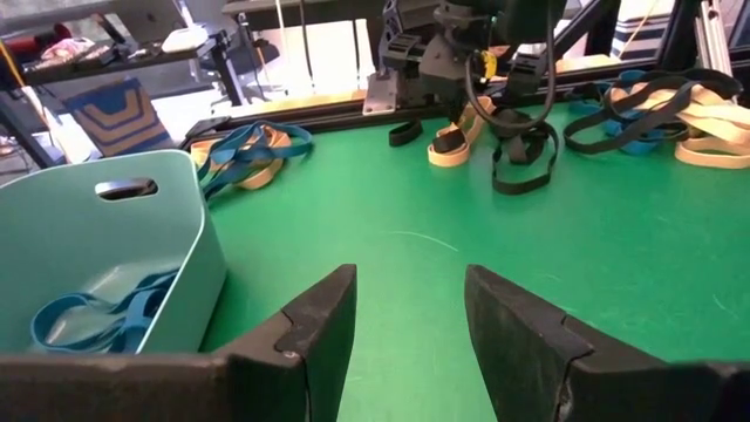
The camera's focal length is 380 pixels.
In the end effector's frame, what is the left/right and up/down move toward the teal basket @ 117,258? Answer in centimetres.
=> 27.3 left / 11.6 down
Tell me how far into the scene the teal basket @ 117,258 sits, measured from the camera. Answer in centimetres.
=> 37.9
